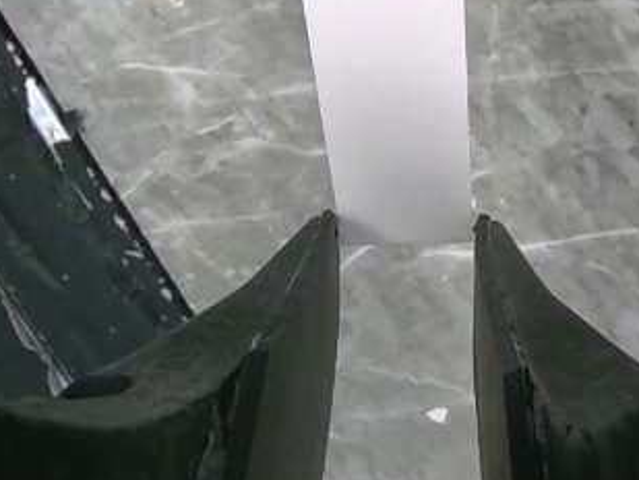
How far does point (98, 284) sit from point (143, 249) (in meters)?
0.026

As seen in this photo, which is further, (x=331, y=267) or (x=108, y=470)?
(x=331, y=267)

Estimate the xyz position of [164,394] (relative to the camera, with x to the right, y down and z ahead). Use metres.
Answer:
(-0.013, 0.013, 0.076)

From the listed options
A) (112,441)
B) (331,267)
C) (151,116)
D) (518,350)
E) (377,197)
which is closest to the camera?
(112,441)

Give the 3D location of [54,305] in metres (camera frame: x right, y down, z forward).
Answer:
(-0.116, 0.027, 0.387)

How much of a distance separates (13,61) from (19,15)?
19mm

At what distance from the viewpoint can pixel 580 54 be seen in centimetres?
33.8

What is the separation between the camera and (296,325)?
0.101 m

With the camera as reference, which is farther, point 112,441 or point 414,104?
point 414,104

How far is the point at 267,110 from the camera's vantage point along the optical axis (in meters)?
0.355

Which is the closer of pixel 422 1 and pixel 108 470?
pixel 108 470

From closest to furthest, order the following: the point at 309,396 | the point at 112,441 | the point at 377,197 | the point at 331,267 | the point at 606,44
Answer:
the point at 112,441 → the point at 309,396 → the point at 331,267 → the point at 377,197 → the point at 606,44

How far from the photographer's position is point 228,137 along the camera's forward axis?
0.360 m

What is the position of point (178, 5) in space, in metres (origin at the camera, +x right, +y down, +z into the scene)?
(-0.059, -0.098, 0.343)

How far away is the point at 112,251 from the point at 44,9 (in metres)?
0.108

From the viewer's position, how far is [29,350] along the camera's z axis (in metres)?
0.392

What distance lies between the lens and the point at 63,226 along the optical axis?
375mm

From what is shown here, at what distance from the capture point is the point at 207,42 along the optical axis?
0.347 metres

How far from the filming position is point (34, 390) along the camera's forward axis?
39.8 cm

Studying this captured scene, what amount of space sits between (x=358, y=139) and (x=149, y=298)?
0.836 feet

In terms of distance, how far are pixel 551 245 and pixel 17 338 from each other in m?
0.243

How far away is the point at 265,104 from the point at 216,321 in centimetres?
26.4

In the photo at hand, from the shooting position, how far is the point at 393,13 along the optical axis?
5.10 inches
